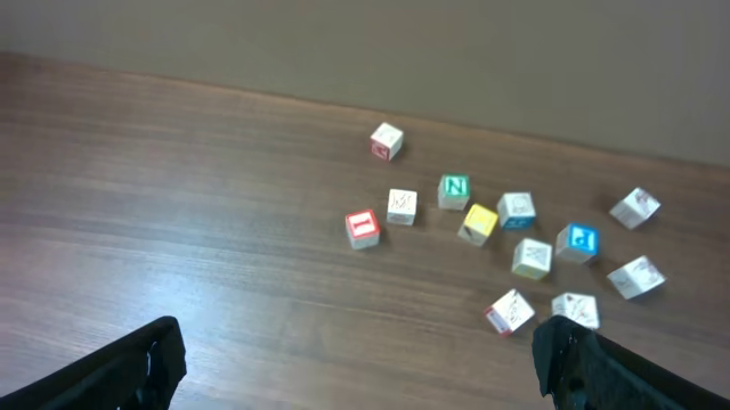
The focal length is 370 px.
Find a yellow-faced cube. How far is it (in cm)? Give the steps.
Location: (480, 221)
Opposite edges: (470, 241), (486, 209)
Apparent size = √((486 - 470)² + (241 - 209)²) = 36 px
Physical size ≈ 4.0 cm
Depth = focal length × physical size / apparent size = 370 × 4.0 / 36 = 41.1 cm
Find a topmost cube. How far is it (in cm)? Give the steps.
Location: (386, 138)
Opposite edges: (378, 156), (393, 127)
Apparent size = √((393 - 378)² + (156 - 127)²) = 33 px
Physical size ≈ 4.1 cm
Depth = focal length × physical size / apparent size = 370 × 4.1 / 33 = 46.0 cm
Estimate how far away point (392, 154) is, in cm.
47.0
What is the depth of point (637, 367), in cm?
6.7
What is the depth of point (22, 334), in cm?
36.8
